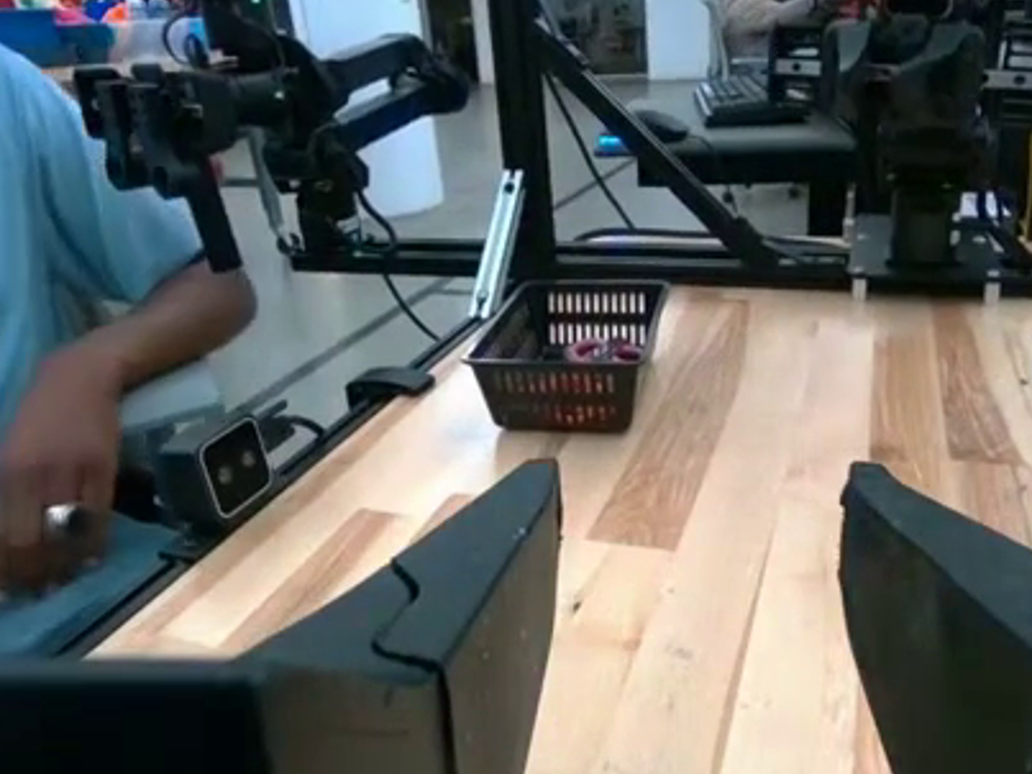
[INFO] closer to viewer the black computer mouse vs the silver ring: silver ring
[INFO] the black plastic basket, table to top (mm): 49
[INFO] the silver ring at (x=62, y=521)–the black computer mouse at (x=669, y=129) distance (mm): 875
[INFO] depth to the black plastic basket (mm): 507
